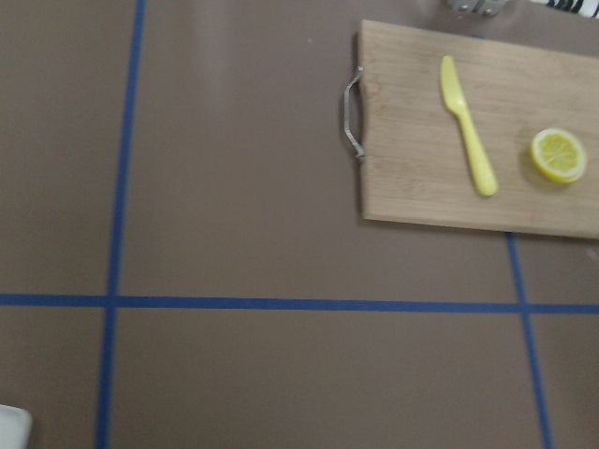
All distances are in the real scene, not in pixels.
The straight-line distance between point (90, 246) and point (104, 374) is 11.4 cm.
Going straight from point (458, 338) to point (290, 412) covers 17.6 cm.
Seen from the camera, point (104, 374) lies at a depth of 36.9 cm.
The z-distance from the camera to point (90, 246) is 39.7 cm.
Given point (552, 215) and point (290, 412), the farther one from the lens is point (552, 215).
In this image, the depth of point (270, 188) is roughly 43.9 cm.
